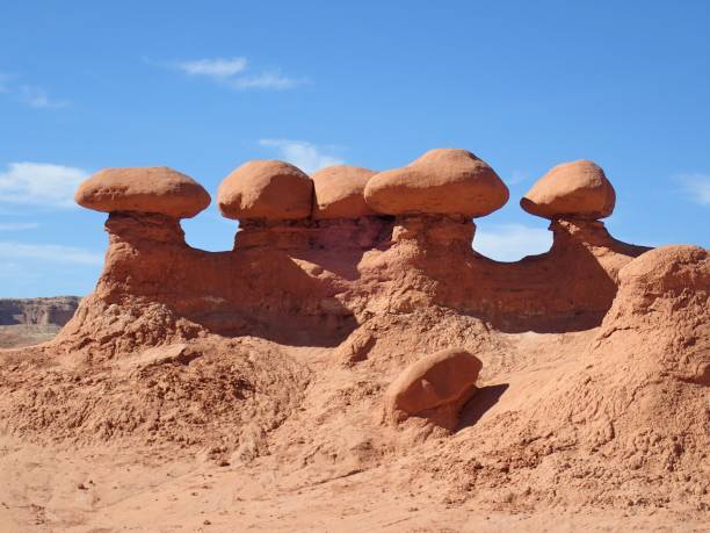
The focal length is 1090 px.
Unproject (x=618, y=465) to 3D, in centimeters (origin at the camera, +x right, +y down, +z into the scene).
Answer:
(239, 180, 985)

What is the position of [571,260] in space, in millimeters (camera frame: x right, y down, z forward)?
(3109, -83, 15633)

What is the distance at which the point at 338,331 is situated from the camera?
15.2m

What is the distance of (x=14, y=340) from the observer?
26609 mm

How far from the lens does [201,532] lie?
33.4 ft

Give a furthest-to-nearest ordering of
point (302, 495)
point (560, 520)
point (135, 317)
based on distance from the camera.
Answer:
point (135, 317), point (302, 495), point (560, 520)

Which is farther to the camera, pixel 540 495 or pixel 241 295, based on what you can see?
pixel 241 295

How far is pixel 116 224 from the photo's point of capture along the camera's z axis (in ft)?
49.7

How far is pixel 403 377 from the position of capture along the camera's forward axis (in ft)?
40.5

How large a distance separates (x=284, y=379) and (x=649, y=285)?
5200 millimetres

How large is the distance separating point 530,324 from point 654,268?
4.35m

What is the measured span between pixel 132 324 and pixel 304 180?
3316 millimetres

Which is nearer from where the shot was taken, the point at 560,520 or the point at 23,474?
the point at 560,520

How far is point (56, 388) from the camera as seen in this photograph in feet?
45.5

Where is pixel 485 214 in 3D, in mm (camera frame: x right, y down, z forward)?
(1840, -736, 15336)

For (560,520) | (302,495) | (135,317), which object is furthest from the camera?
(135,317)

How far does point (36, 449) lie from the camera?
42.1ft

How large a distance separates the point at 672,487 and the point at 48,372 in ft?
27.4

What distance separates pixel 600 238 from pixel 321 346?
14.0 ft

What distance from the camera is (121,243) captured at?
15.1 m

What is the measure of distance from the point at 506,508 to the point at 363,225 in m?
6.90

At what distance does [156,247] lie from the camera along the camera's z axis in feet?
49.8
